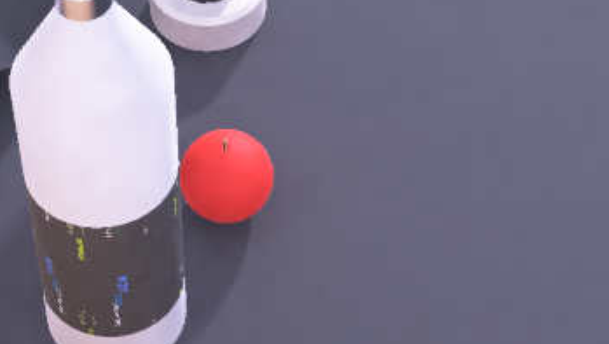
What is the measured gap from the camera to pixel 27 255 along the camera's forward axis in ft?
3.950

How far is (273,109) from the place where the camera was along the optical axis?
1.279m

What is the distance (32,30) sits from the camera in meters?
1.310

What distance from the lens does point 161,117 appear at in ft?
3.237

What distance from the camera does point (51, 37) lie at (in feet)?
3.120

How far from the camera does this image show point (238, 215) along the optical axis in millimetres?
1196
